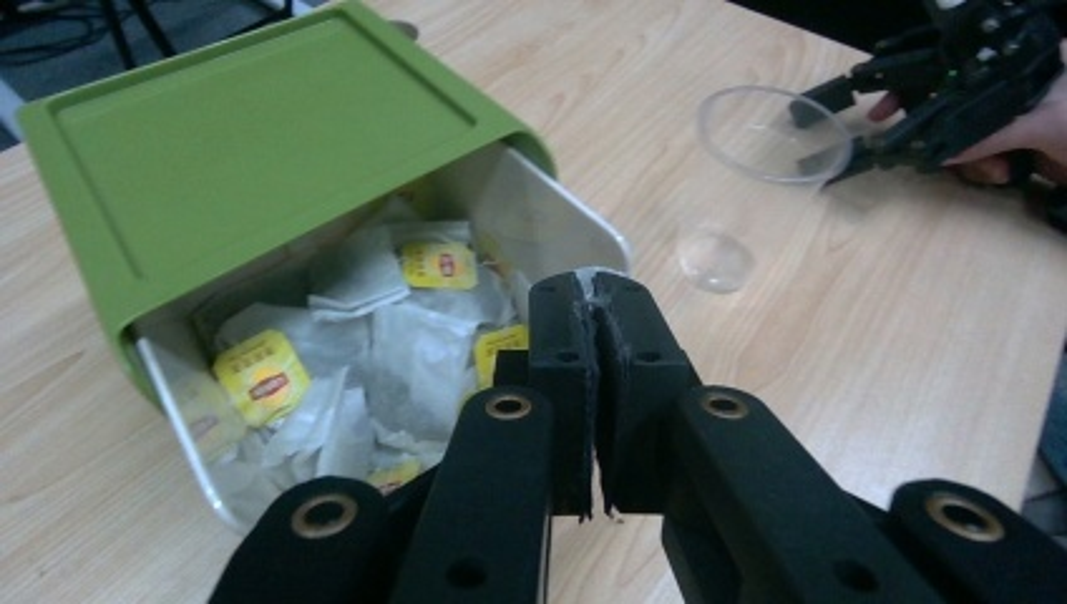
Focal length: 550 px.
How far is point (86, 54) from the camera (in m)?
1.427
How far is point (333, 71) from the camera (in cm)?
21.6
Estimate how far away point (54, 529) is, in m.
0.233
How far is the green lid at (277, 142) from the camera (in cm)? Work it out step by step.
Actual span ≈ 13.6 cm
Endpoints: (74, 250), (434, 60)
Span in the image = √((434 - 74)² + (250 - 60)²) = 407 px
Distance from the camera = focal length × actual span / span in the image = 550 × 13.6 / 407 = 18.4 cm
